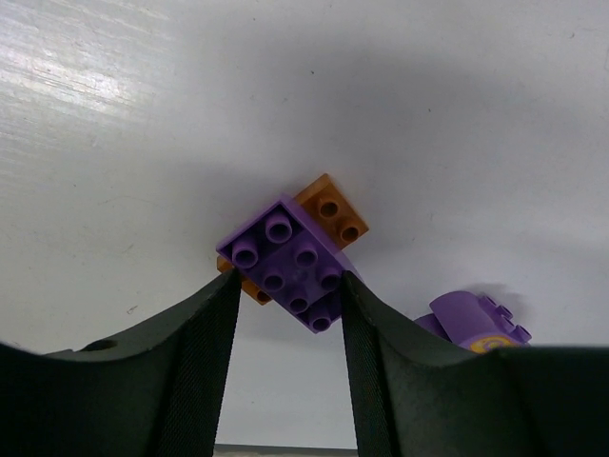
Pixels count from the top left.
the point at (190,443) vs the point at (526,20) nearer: the point at (190,443)
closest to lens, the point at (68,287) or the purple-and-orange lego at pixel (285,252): the purple-and-orange lego at pixel (285,252)
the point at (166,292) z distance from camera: 6.9 in
